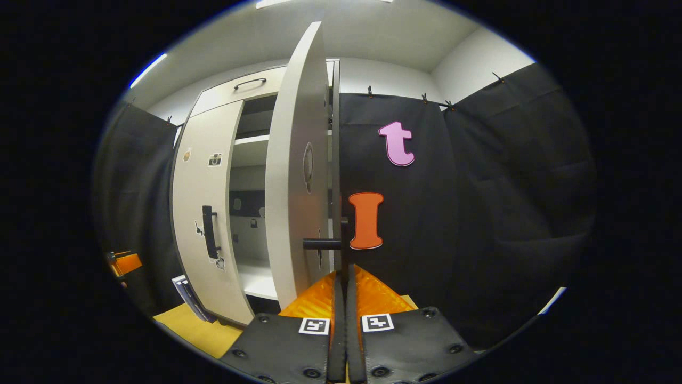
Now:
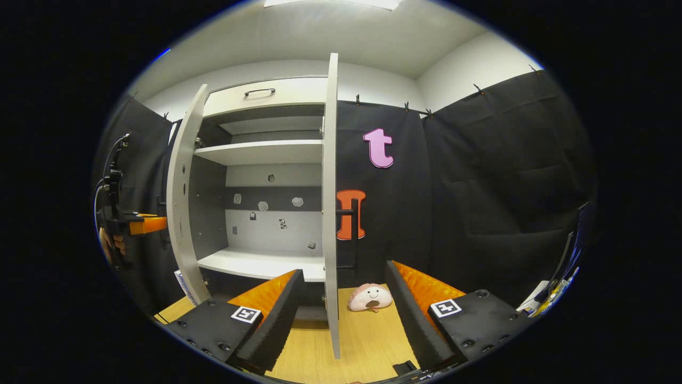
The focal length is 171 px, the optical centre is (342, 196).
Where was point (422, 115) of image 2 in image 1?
[442, 107]
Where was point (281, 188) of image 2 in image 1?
hidden
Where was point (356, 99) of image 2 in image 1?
[368, 91]
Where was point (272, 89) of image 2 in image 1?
[262, 79]
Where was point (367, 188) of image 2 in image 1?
[385, 189]
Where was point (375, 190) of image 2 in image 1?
[394, 192]
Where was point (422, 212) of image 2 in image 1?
[447, 216]
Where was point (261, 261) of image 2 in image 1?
[261, 275]
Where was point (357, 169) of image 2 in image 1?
[373, 168]
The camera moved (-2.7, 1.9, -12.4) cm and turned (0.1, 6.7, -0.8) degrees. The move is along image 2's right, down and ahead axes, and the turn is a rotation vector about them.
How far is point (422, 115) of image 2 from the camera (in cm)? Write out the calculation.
Same point in image 1: (442, 107)
Lens distortion: too large to triangulate
Estimated depth ≈ 111.8 cm
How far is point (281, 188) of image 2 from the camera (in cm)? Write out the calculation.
Same point in image 1: hidden, so can't triangulate
Estimated depth ≈ 75.4 cm
